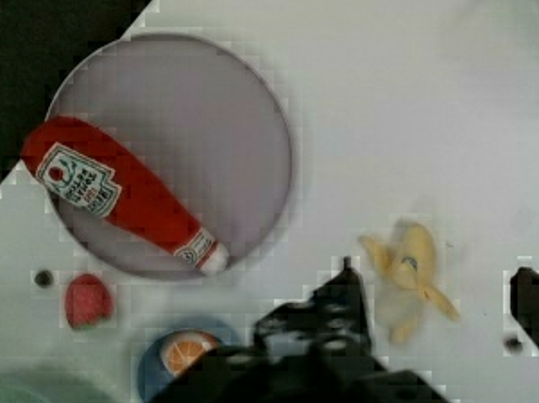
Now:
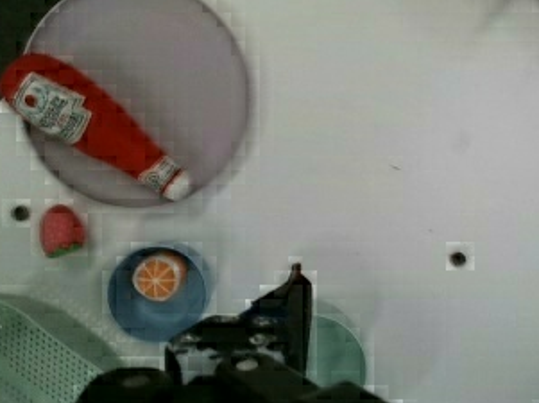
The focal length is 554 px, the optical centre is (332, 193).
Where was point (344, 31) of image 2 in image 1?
out of view
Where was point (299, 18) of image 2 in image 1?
out of view
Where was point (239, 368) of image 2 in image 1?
on the gripper
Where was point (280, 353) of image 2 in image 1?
on the gripper
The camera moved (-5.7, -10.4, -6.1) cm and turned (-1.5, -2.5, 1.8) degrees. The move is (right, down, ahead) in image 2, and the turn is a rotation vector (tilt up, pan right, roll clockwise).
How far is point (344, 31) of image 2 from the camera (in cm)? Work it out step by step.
In image 1: out of view, so can't triangulate
Estimated depth ≈ 64.2 cm
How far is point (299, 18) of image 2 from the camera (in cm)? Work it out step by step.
In image 1: out of view, so can't triangulate
Estimated depth ≈ 64.3 cm
